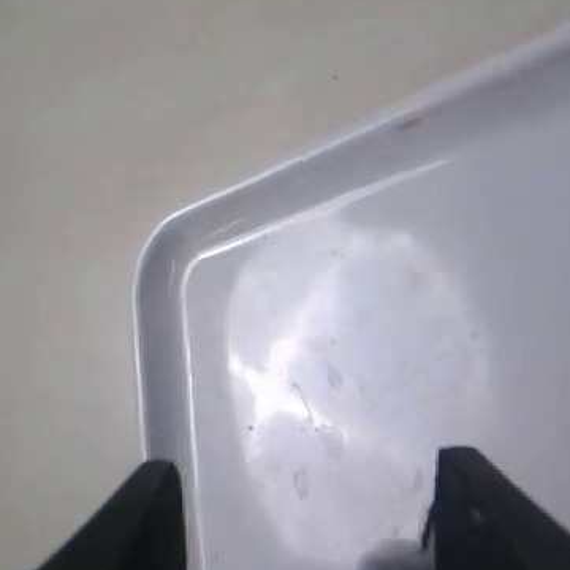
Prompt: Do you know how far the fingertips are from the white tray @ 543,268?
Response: 4 inches

